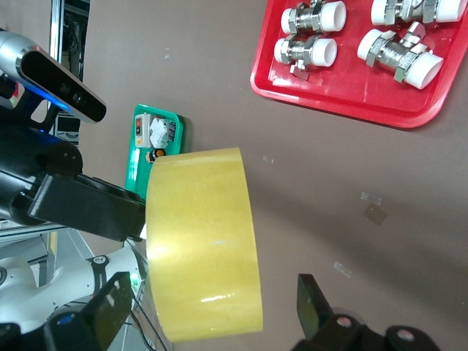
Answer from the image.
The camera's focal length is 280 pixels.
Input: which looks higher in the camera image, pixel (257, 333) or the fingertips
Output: the fingertips
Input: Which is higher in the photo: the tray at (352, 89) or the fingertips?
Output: the tray at (352, 89)
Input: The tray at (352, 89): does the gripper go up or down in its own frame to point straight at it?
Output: up
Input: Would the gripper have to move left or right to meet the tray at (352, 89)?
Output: right
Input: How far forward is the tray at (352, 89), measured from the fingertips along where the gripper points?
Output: 30.4 centimetres
